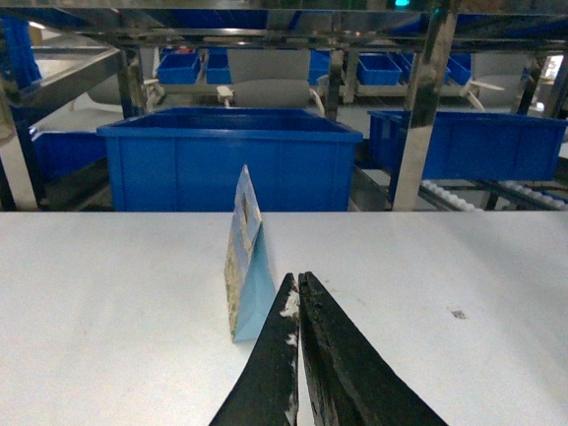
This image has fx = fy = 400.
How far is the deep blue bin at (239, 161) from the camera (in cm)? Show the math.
Real size ≈ 43.4 cm
Endpoints: (108, 161), (352, 161)
Apparent size = 352 - 108 = 244 px
Distance from the camera = focal length · real size / apparent size = 400 · 43.4 / 244 = 71.1 cm
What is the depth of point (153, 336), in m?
0.426
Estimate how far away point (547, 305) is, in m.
0.484
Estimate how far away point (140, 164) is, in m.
0.701
